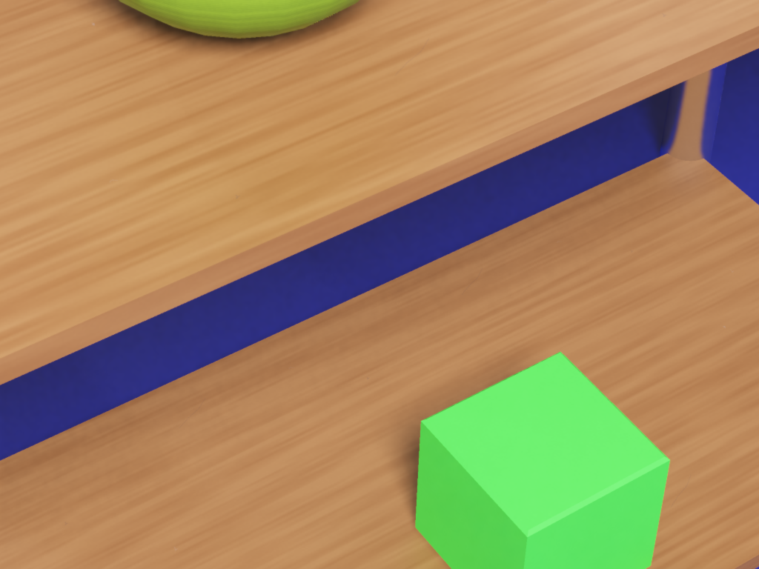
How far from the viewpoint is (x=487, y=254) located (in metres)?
0.694

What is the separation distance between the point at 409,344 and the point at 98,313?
29.3 centimetres

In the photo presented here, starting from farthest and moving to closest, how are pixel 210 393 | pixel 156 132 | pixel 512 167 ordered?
pixel 512 167, pixel 210 393, pixel 156 132

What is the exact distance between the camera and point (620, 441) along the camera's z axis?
571 millimetres

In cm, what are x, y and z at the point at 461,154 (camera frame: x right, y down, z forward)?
(1.6, -2.6, 41.0)

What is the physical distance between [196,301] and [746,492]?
189mm

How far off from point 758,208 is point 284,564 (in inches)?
8.70

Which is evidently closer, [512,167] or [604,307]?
[604,307]

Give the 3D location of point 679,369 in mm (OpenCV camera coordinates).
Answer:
(95, 27, 658)

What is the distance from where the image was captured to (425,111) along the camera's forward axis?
0.419m

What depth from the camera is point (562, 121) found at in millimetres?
422

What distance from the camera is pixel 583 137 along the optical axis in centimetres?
74.8

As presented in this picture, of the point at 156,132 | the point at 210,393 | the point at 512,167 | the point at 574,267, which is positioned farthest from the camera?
the point at 512,167

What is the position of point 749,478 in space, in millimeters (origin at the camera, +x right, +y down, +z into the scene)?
(111, 58, 627)

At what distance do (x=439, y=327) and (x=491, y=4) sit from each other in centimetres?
23.6

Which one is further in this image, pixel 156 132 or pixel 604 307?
pixel 604 307

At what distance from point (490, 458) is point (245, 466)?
93mm

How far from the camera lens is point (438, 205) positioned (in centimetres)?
72.0

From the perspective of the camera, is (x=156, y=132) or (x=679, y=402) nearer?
(x=156, y=132)

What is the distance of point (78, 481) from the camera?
24.41 inches

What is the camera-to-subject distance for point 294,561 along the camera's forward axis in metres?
0.601

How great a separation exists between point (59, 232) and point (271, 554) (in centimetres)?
23.0

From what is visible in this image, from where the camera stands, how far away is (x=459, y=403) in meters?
0.580
